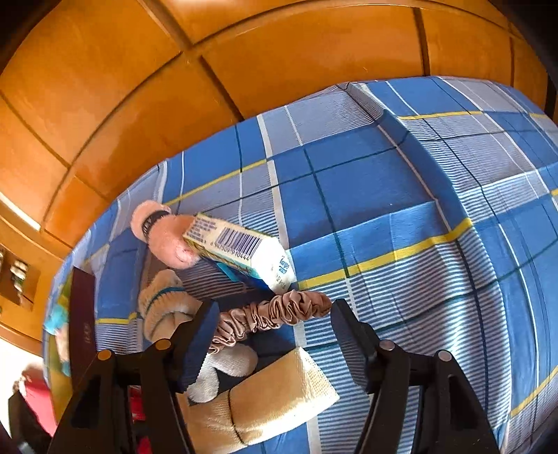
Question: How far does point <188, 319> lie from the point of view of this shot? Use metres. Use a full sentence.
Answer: From the lens, point <188, 319> is about 0.139 metres away.

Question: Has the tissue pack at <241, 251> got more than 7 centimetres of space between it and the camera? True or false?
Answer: true

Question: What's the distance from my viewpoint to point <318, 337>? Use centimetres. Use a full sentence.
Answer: Measured from the camera, point <318, 337> is 13.1 centimetres away.

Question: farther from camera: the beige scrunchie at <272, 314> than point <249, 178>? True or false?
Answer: false

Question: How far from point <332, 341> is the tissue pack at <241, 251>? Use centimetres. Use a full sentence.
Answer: The distance of the tissue pack at <241, 251> from point <332, 341> is about 8.2 centimetres.

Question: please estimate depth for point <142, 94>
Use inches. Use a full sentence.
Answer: Point <142, 94> lies at roughly 9.6 inches from the camera.

